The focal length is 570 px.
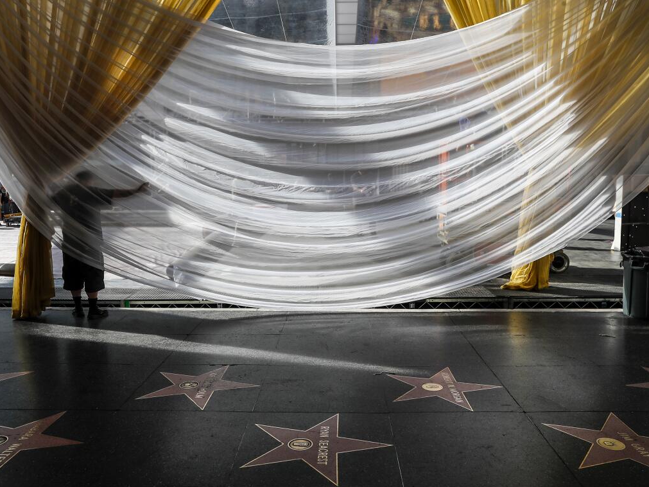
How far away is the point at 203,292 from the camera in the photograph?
3.93 meters

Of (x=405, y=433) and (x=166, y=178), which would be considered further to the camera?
(x=166, y=178)

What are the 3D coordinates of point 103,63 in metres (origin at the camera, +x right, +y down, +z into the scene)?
(-1.44, -1.17, 3.70)

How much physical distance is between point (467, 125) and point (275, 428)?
7.28 feet

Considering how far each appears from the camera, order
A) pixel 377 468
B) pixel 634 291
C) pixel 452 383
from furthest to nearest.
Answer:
pixel 634 291
pixel 452 383
pixel 377 468

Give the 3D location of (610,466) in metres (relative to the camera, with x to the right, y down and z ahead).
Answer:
(1.19, 0.92, 2.36)

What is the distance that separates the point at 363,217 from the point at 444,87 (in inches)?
38.7

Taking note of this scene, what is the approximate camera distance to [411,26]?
10.0m

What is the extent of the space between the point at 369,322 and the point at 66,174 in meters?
2.49

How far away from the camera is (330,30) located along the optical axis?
431 inches

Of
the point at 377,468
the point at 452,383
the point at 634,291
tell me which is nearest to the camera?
the point at 377,468

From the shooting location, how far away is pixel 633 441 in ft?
8.46

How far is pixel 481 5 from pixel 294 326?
2951 mm

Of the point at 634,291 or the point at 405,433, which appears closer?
the point at 405,433

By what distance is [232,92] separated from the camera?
12.0 ft

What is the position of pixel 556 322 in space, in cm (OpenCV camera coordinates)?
(186, 64, 458)

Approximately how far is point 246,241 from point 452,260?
137 centimetres

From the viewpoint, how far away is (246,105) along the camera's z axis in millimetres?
3647

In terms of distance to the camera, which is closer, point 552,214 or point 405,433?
point 405,433

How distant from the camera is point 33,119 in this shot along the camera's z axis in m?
3.61

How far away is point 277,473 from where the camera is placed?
91.2 inches

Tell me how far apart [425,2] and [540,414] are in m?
6.65

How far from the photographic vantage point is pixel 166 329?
4447 mm
